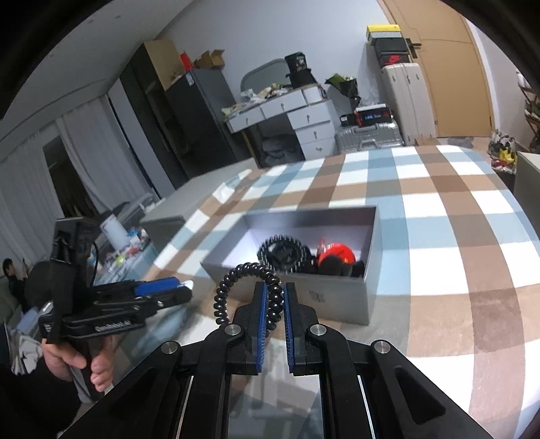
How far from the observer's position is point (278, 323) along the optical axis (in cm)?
20.0

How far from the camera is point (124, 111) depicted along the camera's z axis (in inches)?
81.27

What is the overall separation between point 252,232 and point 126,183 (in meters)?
3.400

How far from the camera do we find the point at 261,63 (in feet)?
5.298

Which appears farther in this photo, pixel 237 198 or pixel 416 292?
pixel 237 198

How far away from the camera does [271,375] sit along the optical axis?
154 millimetres

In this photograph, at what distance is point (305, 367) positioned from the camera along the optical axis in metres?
0.065

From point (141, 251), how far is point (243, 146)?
159.7 centimetres

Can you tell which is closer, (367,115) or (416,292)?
(416,292)

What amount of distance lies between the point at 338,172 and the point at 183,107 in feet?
6.866

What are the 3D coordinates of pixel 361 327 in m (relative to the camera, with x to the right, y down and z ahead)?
(0.076, 0.082, 0.160)

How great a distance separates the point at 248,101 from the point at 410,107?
1474mm

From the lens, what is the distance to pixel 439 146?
36.4 cm

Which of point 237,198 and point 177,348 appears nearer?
point 177,348

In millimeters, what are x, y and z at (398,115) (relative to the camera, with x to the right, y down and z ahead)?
(919, -896, 1174)

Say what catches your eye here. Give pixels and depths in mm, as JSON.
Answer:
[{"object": "box", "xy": [337, 297], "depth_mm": 150}]

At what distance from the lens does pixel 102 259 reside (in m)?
1.001

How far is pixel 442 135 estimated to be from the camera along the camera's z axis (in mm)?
1377
